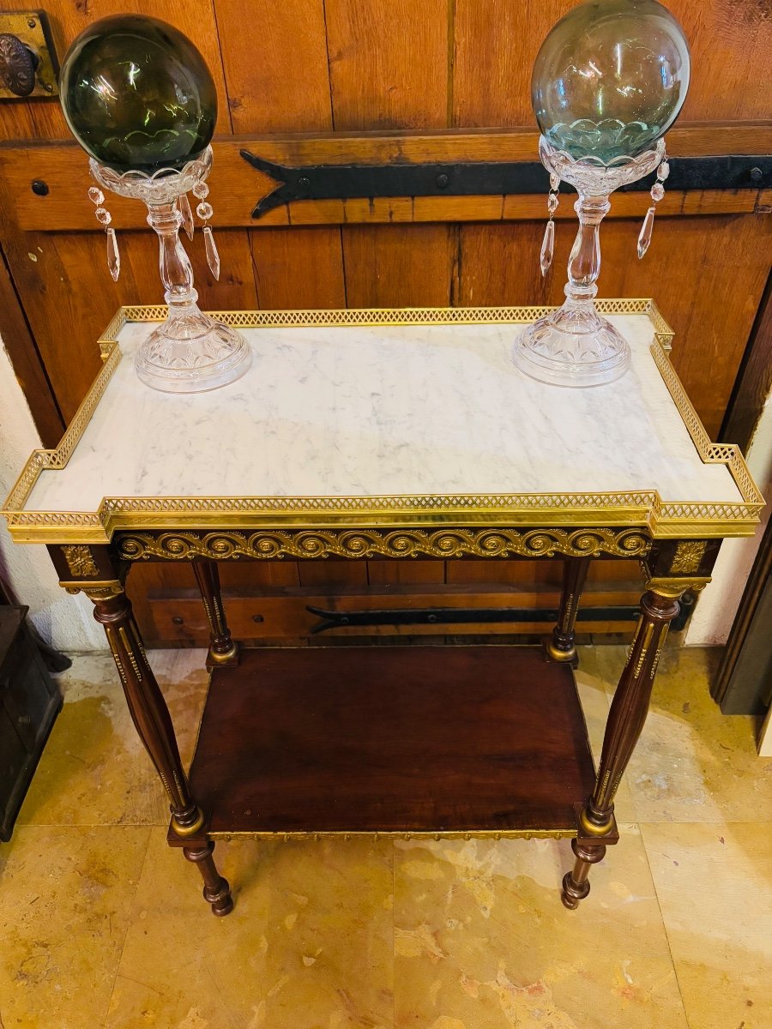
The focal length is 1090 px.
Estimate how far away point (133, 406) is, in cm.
99.7
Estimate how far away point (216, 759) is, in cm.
120.5
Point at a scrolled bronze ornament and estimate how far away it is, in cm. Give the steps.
Pixel: (376, 544)
Edge pixels: (117, 544), (648, 540)
Span in the image = √((648 − 117)² + (544 − 540)²) = 531 px
Actual span ≈ 44.1 cm
Distance = focal length × actual span ÷ span in the image = 1090 × 44.1 ÷ 531 = 90.5 cm
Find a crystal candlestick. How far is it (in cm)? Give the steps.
Pixel: (578, 317)
Edge pixels: (566, 385), (601, 160)
Span in the image = √((601 − 566)² + (385 − 160)²) = 228 px
Actual span ≈ 21.1 cm
Distance = focal length × actual span ÷ span in the image = 1090 × 21.1 ÷ 228 = 100.9 cm
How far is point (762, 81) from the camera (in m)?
1.051
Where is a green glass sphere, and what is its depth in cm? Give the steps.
Pixel: (138, 94)
Edge pixels: (81, 35), (197, 154)
Span in the image = √((197 − 81)² + (154 − 35)²) = 166 px
Actual span ≈ 13.6 cm
Distance = focal length × actual span ÷ span in the image = 1090 × 13.6 ÷ 166 = 89.3 cm
